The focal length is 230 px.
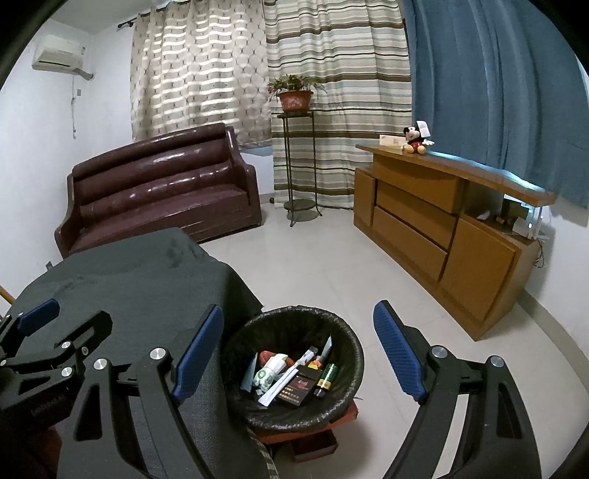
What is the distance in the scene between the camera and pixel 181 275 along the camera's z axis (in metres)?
0.360

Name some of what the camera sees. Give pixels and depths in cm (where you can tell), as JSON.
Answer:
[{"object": "wooden cabinet", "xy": [441, 221], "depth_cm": 87.8}, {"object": "low reddish stool", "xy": [313, 431]}, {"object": "plush toy", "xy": [413, 141], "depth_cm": 110.7}, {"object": "black-lined trash bin", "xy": [342, 339], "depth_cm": 35.9}]

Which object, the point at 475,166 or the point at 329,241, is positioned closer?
the point at 475,166

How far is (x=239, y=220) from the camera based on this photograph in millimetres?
1836

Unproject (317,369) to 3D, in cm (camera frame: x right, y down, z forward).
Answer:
(3.8, 23.4, 39.4)

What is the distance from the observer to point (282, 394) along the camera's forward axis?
1.073ft

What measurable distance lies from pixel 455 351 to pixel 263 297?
0.990m

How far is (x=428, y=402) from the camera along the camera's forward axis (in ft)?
0.163

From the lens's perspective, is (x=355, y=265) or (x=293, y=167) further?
(x=293, y=167)

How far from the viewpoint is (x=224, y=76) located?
68.02 inches

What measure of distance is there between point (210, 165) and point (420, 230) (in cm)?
193.6

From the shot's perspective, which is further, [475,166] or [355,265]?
[355,265]

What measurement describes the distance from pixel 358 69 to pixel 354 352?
2.041 meters

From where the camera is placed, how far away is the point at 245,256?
155.3cm

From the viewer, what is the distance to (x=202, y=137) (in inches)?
74.73

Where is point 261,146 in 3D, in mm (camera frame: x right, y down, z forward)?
(-376, -1064, 2175)

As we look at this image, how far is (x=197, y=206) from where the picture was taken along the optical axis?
1.617m

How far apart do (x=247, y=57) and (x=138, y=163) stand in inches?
60.24
